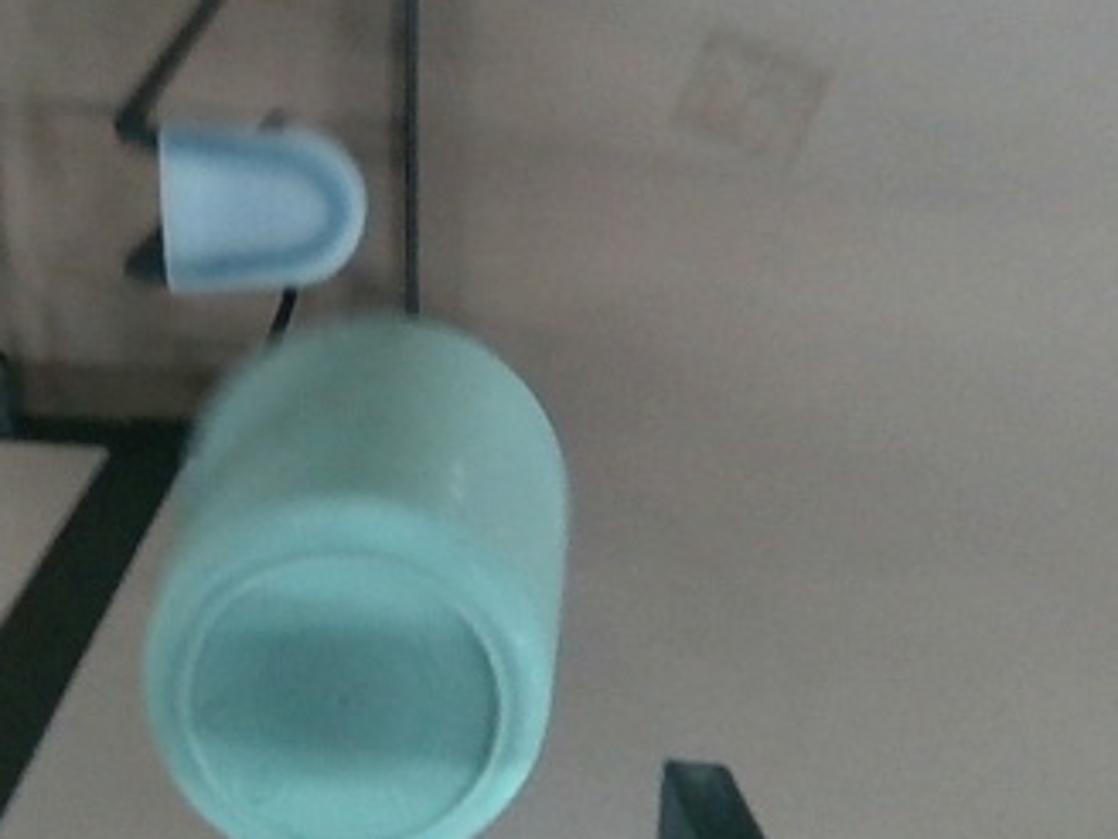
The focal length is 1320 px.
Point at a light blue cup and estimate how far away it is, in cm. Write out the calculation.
Position in the image: (359, 588)
Opposite edges: (168, 563), (558, 628)
Apparent span = √((558 − 168)² + (628 − 563)²) = 395 px
Actual span ≈ 5.7 cm
Depth = focal length × actual span / apparent span = 1320 × 5.7 / 395 = 19.0 cm
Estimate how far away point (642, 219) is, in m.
0.308
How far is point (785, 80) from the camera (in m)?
0.292
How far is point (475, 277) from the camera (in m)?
0.318
